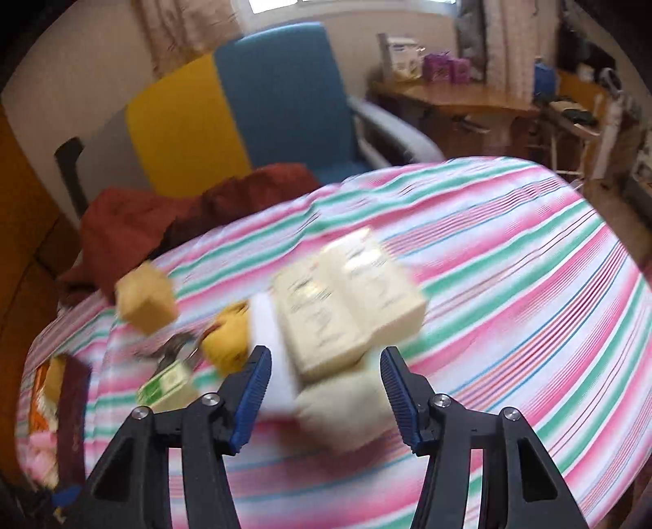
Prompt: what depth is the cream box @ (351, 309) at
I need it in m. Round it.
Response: 0.18

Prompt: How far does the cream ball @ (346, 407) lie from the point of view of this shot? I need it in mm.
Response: 143

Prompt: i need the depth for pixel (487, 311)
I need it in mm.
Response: 202

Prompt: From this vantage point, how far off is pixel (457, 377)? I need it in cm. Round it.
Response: 18

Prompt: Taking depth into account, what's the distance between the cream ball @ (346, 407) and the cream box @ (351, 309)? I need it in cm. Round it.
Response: 7

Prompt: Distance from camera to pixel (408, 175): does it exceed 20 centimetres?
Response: Yep

